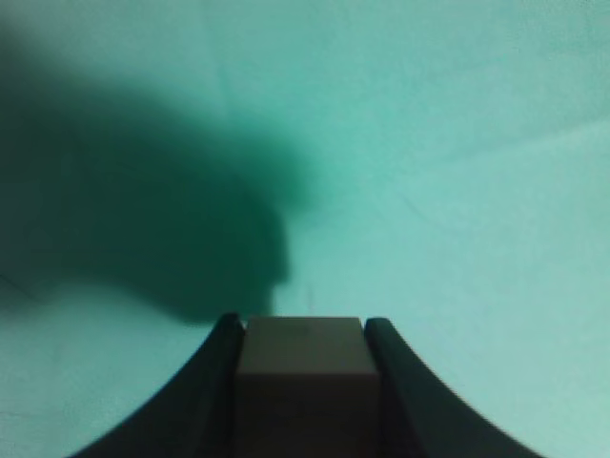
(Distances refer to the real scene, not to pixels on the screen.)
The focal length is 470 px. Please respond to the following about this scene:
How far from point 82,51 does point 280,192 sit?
2.89 inches

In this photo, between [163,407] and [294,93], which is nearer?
[163,407]

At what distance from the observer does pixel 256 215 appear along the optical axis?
0.506 feet

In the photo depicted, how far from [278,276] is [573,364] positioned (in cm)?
11.5

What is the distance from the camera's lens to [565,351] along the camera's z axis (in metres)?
0.174

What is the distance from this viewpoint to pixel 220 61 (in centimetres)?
14.7

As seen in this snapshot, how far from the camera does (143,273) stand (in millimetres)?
154

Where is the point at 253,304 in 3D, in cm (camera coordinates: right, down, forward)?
(-1.8, 3.2, 15.9)

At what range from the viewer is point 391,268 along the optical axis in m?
0.161

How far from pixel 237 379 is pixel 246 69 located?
95 mm

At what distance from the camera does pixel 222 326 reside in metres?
0.107

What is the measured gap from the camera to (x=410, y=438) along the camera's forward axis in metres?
0.079

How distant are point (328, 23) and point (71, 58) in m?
0.079

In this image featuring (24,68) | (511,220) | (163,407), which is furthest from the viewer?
(511,220)

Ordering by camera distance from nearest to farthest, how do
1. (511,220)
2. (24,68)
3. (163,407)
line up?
1. (163,407)
2. (24,68)
3. (511,220)

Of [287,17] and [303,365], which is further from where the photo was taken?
[287,17]

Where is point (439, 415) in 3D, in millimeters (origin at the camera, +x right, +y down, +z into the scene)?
(21, 33, 76)

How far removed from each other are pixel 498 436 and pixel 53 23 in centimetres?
15.4

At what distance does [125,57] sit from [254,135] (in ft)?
0.149

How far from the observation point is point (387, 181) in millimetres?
156

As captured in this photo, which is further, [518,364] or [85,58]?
[518,364]

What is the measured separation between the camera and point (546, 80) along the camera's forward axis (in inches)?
6.17

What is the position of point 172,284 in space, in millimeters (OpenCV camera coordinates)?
(-45, 24, 155)
